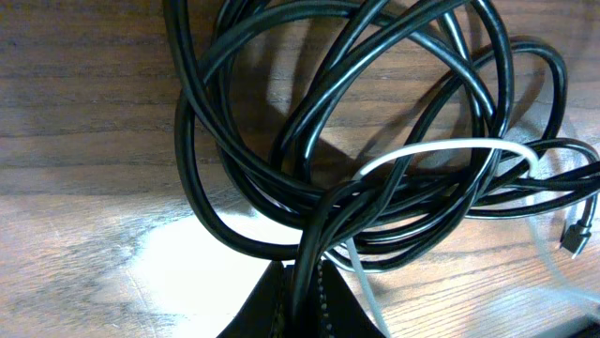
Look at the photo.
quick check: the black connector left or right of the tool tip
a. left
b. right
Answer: b. right
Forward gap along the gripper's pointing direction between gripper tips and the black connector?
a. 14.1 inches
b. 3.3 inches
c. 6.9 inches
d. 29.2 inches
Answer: b. 3.3 inches
